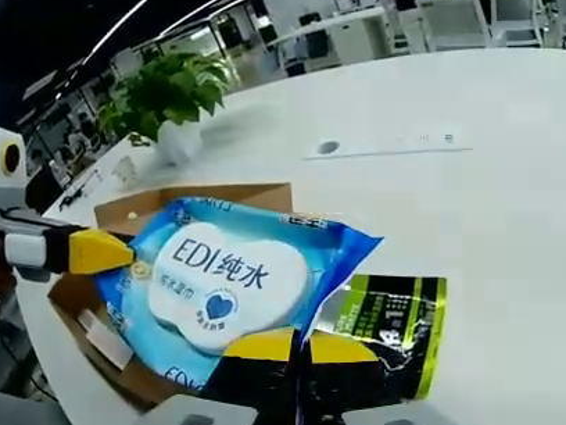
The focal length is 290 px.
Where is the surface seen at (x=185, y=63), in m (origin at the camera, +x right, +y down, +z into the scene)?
(-0.256, -0.376, 0.653)

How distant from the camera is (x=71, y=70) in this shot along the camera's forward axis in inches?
176.26

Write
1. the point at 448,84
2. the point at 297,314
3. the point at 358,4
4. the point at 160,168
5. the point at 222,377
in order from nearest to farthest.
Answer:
1. the point at 222,377
2. the point at 297,314
3. the point at 448,84
4. the point at 160,168
5. the point at 358,4

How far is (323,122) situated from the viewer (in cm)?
61.5

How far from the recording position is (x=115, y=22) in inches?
159.28

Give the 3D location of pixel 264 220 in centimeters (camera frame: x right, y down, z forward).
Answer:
(-1.1, 0.5, 17.5)

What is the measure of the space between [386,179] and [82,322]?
49.9cm

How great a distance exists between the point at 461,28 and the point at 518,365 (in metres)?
2.092

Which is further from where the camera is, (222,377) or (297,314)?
(297,314)

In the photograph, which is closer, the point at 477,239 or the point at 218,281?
the point at 218,281

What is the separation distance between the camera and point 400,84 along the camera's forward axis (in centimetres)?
64.1

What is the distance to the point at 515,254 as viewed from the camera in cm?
22.0

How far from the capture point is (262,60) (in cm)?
477.3

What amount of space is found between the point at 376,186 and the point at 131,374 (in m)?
0.359

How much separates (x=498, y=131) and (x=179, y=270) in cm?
47.5

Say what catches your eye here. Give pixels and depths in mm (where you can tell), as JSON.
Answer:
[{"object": "green-and-black packet", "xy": [389, 332], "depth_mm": 230}, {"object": "white table", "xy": [534, 224], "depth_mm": 228}, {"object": "pack", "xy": [215, 272], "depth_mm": 163}, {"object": "box", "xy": [254, 199]}]

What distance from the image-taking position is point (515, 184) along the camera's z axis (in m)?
0.278

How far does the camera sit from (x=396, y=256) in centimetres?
28.9
